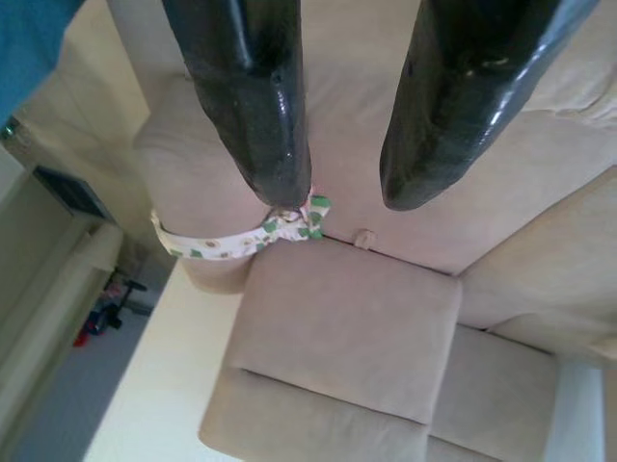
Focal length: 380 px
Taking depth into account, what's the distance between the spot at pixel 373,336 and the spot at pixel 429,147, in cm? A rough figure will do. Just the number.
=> 100
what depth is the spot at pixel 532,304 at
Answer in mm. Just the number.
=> 1113
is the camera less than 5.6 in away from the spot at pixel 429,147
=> Yes.
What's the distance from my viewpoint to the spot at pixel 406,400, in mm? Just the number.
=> 1009
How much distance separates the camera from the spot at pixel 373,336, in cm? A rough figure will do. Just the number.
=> 102
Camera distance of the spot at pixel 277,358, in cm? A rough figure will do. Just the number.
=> 101
